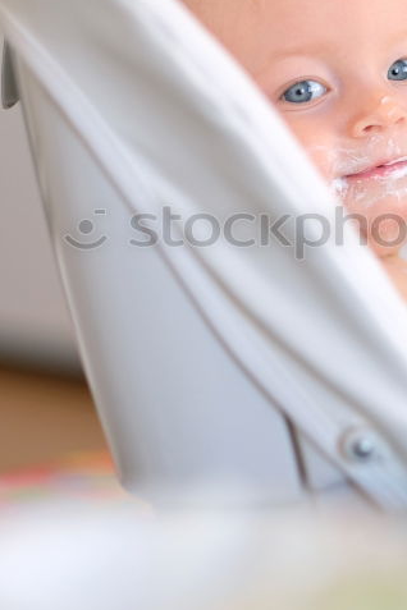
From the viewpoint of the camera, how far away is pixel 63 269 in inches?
40.4

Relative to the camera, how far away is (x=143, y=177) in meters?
0.93

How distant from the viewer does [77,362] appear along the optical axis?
3068 millimetres

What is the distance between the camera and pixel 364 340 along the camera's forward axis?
886mm

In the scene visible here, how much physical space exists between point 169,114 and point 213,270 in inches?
3.4

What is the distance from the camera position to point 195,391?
0.96 metres

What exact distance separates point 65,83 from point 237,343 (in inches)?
6.4

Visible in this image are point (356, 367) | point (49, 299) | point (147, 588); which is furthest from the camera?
point (49, 299)

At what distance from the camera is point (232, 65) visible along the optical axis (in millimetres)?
862

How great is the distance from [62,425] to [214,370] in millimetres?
1911

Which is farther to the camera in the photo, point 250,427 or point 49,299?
point 49,299

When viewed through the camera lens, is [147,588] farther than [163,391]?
No

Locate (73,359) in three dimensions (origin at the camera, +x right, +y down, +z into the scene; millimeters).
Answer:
(-227, 96, 3105)

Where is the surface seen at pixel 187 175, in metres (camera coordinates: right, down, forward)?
(-0.01, -0.07, 0.91)

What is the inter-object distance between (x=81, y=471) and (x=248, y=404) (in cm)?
166

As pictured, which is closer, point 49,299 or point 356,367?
point 356,367

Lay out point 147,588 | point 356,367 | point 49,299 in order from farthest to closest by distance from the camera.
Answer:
point 49,299 → point 356,367 → point 147,588

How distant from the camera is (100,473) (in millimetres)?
2562

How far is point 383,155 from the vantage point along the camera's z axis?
3.37 ft

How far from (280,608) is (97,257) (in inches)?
14.4

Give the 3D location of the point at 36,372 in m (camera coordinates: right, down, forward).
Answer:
(-0.30, 0.12, 3.16)

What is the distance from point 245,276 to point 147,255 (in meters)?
0.06

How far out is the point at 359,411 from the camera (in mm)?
907
